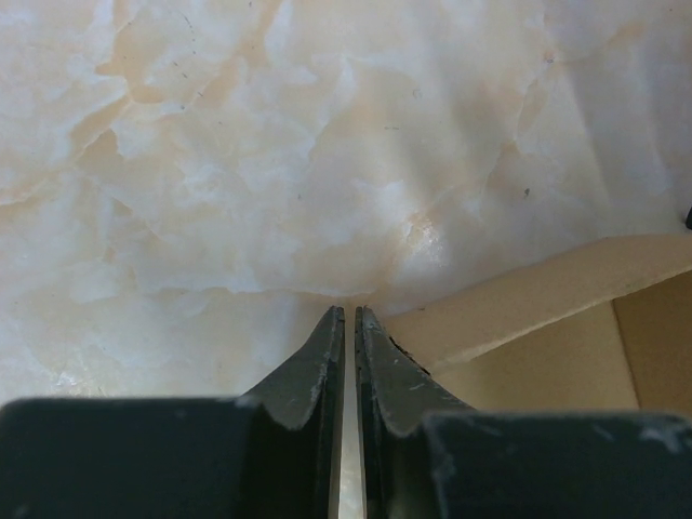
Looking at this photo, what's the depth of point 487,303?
About 0.144 m.
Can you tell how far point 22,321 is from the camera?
About 0.139 m.
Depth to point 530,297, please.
About 0.137 m.
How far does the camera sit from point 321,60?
About 0.148 m.
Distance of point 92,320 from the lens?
About 0.142 m.
